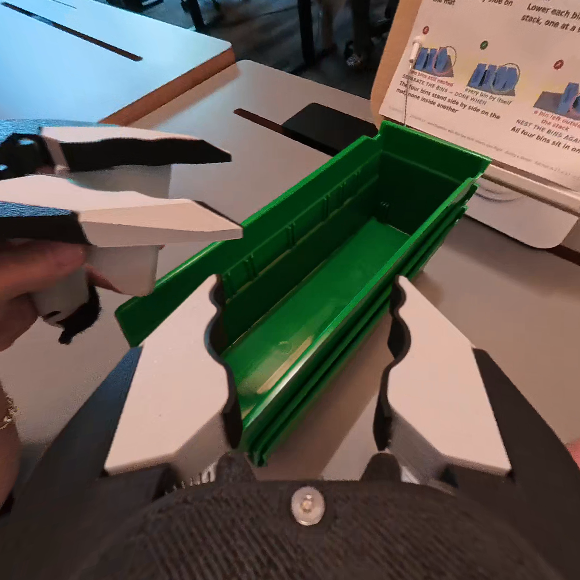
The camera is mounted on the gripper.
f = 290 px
Q: Are the camera and the spot at (200, 97) separated by more than 37 centimetres? Return a boolean.
A: True
Q: What depth would a depth sensor at the camera report for the spot at (308, 366)? No need to be exact. Say it as you would aloud.
A: Sixteen centimetres
Q: Guess how far the spot at (294, 71) is from the lens. No need to be exact. Say it as you would aloud.
A: Two hundred twenty-two centimetres
Q: The spot at (568, 38) is how far from the camera? No need to be exact. Say it as you would aloud.
A: Twenty-four centimetres
Q: From the spot at (568, 38), how far is the spot at (200, 97)? No need to be exact. Say it as you would aloud.
A: Sixty-three centimetres
Q: Which is more close to camera, the spot at (48, 243) or the spot at (150, 190)?
A: The spot at (48, 243)
Q: depth of the spot at (542, 374)
No need to be exact. Say it as you would aloud.
A: Twenty-eight centimetres
